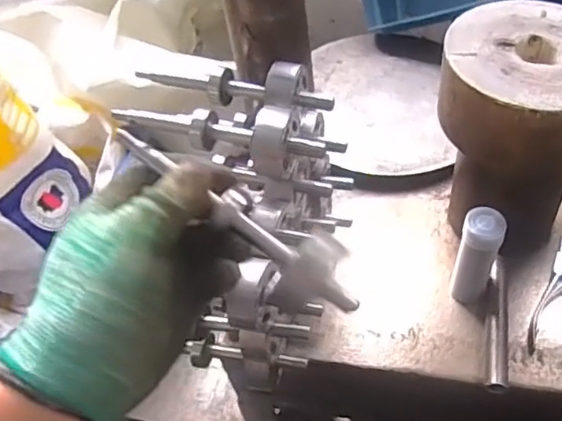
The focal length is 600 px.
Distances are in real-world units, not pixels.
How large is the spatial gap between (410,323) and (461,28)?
0.270m

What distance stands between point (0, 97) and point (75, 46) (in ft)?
0.679

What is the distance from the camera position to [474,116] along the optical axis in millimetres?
445

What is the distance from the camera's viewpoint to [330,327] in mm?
562

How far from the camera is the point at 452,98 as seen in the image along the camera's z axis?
0.465 metres

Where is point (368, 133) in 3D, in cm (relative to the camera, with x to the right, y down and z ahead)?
(10.6, -9.1, 70.1)

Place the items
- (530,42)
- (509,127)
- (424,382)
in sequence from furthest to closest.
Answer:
1. (424,382)
2. (530,42)
3. (509,127)

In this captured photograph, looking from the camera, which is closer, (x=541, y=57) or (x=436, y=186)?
(x=541, y=57)

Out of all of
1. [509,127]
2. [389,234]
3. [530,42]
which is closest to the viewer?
[509,127]

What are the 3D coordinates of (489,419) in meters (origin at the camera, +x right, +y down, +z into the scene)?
(0.317, 0.321, 0.851)

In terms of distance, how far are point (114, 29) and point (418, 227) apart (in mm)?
580

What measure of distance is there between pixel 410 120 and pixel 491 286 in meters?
0.247

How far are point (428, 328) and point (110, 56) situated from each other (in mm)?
657

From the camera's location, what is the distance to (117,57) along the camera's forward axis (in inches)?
37.90

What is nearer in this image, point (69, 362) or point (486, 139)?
point (69, 362)

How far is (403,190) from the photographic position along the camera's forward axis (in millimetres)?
661

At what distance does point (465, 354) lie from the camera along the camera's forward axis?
0.523 meters

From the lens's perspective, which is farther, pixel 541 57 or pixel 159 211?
pixel 541 57

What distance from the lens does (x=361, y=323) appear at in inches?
22.07

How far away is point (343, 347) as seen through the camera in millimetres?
547

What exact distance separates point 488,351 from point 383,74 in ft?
1.323

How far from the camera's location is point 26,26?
100.0 centimetres

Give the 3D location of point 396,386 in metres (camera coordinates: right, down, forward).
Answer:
(0.181, 0.274, 0.896)
